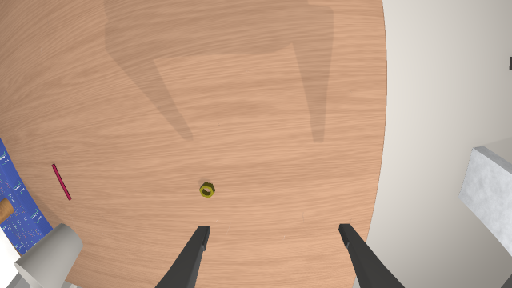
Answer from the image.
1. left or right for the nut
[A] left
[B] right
[A]
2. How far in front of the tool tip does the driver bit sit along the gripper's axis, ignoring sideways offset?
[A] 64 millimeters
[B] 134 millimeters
[A]
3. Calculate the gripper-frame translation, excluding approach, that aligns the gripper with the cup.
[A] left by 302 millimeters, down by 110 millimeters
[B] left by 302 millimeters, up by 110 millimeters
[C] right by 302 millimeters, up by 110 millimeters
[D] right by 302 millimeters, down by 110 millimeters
[A]
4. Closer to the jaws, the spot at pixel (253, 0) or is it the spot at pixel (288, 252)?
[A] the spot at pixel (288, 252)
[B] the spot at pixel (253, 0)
[A]
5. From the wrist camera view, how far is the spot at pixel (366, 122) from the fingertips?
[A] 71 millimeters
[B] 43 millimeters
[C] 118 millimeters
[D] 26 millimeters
[C]
